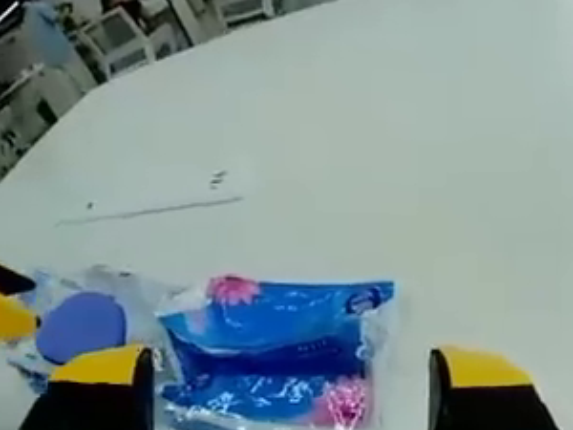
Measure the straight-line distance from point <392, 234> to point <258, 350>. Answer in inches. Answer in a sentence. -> Measured point to point, point <392, 234> and point <258, 350> are 5.1 in apart.
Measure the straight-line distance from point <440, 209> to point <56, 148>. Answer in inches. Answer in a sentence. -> Measured point to point, point <440, 209> and point <56, 148> are 33.1 in apart.
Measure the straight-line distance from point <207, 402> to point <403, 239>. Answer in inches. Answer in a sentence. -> Measured point to point, point <207, 402> and point <403, 239> are 6.8 in apart.
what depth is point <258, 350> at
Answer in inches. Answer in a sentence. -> Relative to the camera, point <258, 350> sits at a depth of 9.0 in.
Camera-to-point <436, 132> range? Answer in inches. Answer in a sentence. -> The depth of point <436, 132> is 13.8 in.
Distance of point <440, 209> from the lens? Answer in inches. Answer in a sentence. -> Point <440, 209> lies at roughly 11.3 in from the camera.
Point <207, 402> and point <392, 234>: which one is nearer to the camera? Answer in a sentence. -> Of point <207, 402> and point <392, 234>, nearest the camera position is point <207, 402>.
